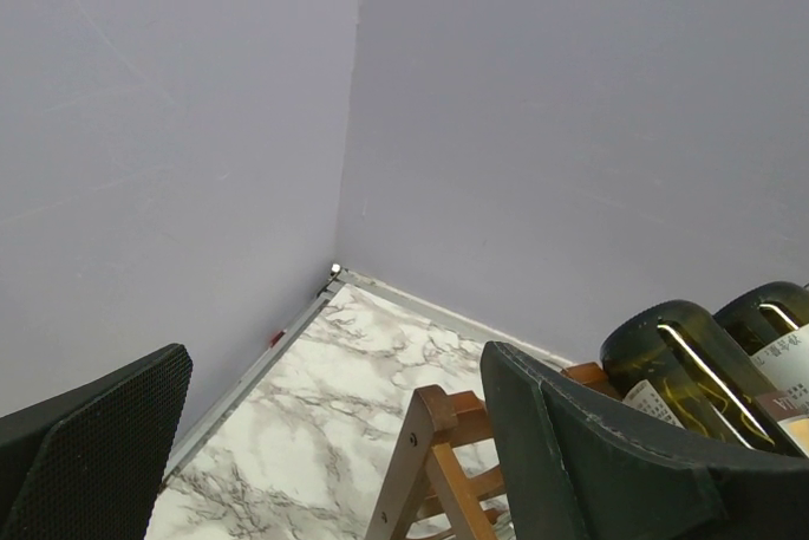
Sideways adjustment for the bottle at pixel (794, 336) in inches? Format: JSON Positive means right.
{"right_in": 11.1}
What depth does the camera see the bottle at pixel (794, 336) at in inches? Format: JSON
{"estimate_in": 12.5}
